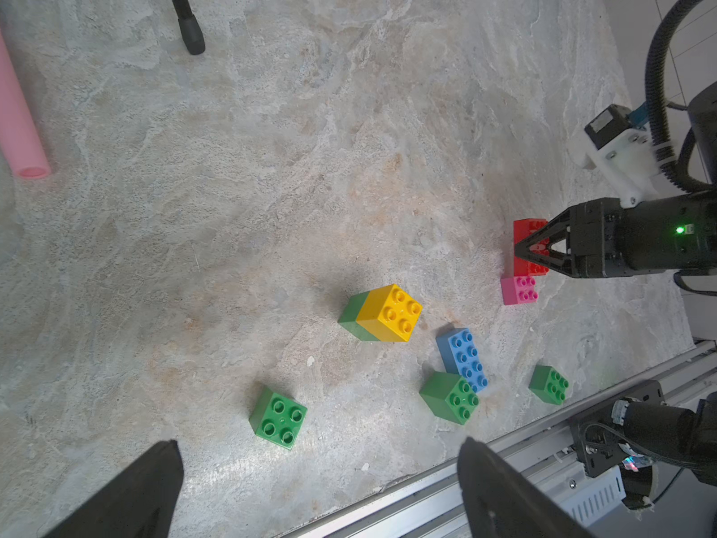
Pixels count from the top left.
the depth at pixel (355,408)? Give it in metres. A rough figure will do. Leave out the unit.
0.28

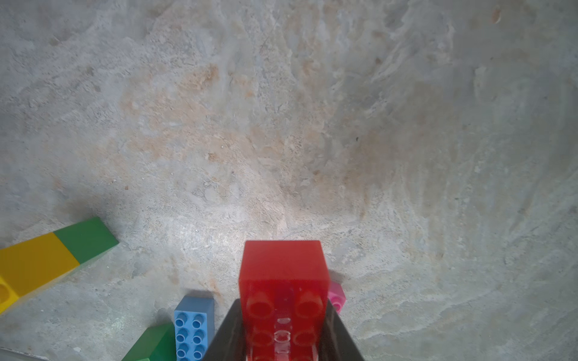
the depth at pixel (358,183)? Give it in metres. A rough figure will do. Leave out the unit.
0.18

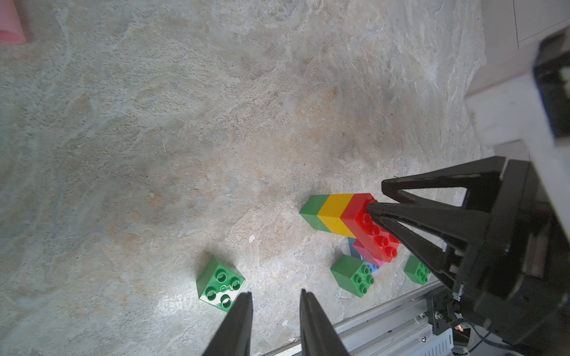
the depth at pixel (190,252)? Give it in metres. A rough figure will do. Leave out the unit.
0.20

